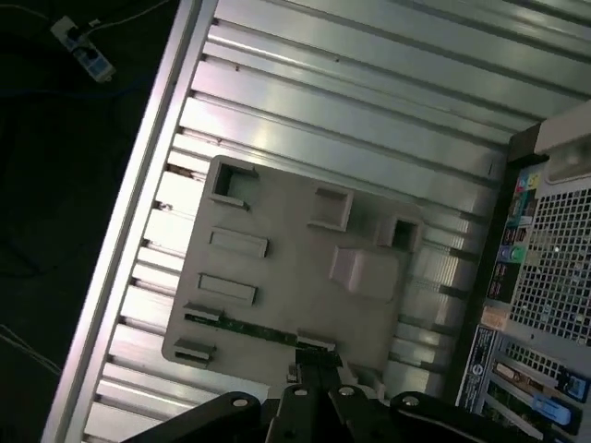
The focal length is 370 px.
true distance the point at [171, 196] to the point at [326, 279] (centimetres)	17.6
straight-line distance the point at [547, 155] to the point at [168, 237] (centimetres)	36.0
sensor-to-point at [168, 237] distance (centimetres)	36.6
the point at [63, 24] depth (from camera) (centimetres)	115.2
closer to viewer the point at [279, 427] vs the point at [64, 416]	point at [279, 427]
